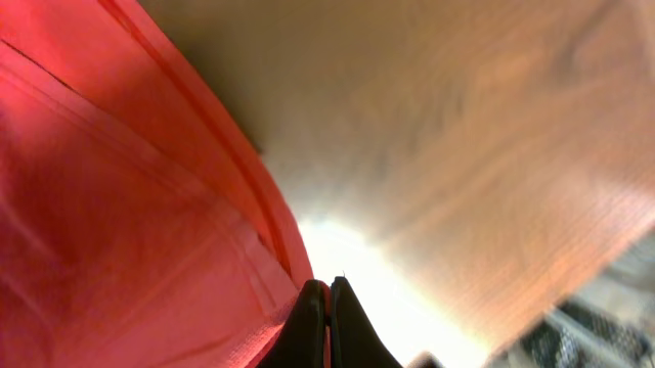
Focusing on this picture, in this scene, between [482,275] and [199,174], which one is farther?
[482,275]

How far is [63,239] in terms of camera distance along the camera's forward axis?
233 mm

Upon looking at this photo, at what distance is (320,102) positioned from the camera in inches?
10.00

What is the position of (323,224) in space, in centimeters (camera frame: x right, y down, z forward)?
(-0.1, 3.6, 28.4)

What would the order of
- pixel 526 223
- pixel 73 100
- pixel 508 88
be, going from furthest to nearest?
pixel 526 223 → pixel 508 88 → pixel 73 100

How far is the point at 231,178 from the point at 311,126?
0.073 m

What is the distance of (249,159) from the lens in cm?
25.0

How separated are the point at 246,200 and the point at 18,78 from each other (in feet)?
0.527

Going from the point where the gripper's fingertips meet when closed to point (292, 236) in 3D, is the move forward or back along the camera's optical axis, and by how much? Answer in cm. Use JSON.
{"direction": "forward", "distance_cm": 17.7}

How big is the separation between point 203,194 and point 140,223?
0.160 ft

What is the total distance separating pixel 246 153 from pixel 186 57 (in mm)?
76

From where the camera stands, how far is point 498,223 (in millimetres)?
327

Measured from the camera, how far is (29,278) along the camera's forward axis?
233 mm

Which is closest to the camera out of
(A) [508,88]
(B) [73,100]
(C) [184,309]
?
(B) [73,100]

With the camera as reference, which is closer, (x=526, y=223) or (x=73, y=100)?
(x=73, y=100)

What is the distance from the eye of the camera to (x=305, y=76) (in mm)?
246

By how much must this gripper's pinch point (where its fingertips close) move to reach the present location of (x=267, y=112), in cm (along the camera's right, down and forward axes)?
(-4.2, -8.7, 15.3)

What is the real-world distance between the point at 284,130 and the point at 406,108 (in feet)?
0.334

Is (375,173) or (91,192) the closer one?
(91,192)

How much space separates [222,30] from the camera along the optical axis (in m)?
0.225

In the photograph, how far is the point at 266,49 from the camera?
0.235 metres

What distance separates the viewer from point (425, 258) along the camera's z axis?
1.044 ft

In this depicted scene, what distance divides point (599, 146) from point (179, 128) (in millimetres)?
388

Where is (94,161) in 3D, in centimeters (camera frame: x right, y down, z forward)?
(-15.8, -1.5, 22.7)

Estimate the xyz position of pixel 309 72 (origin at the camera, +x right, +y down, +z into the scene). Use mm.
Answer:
(-11, -82, 246)

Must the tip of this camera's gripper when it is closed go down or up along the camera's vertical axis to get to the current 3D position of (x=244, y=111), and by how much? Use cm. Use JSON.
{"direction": "up", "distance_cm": 8.7}

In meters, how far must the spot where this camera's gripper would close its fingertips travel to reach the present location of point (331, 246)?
0.199
